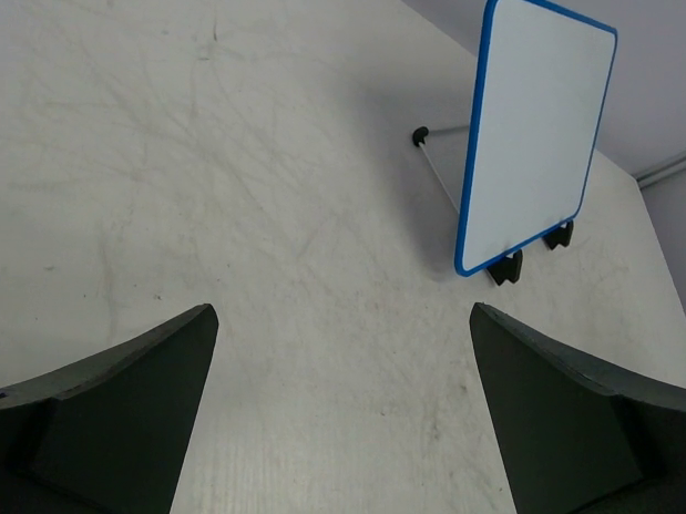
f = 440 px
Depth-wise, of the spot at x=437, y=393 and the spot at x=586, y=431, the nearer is the spot at x=586, y=431.
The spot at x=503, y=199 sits 37.0cm from the camera.
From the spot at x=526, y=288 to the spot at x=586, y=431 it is 40.3cm.
